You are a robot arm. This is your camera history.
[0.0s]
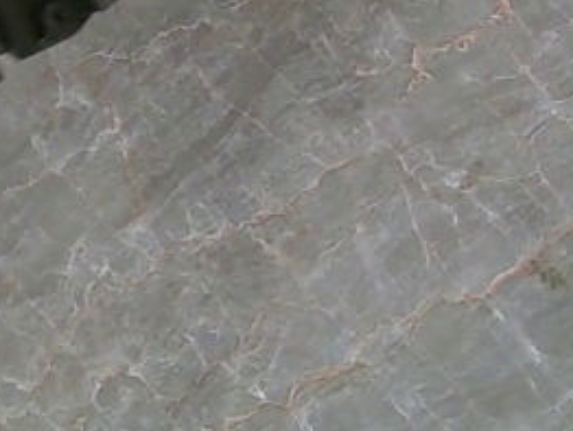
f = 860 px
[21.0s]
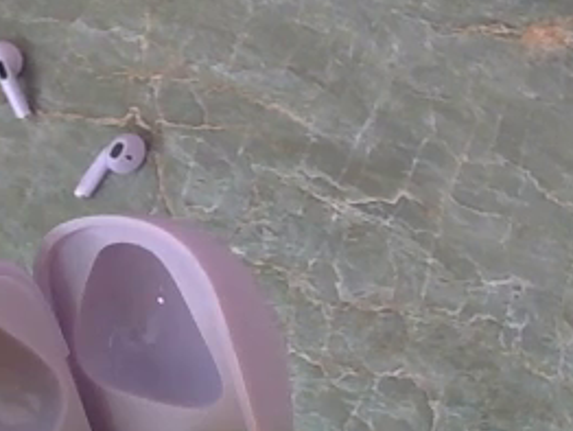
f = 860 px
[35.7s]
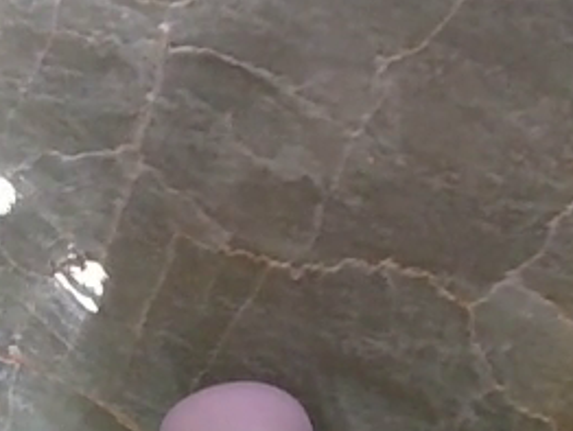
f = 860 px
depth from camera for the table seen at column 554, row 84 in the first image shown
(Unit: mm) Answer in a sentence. That's 245 mm.
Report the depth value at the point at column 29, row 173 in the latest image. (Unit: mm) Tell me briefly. Maybe 100 mm.
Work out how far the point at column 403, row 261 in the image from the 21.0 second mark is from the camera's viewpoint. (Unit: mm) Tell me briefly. Close to 292 mm.
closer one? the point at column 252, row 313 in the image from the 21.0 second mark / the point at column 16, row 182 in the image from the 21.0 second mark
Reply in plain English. The point at column 252, row 313 in the image from the 21.0 second mark, I think.
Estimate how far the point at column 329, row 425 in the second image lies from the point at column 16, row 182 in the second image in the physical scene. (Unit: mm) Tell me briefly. ~151 mm
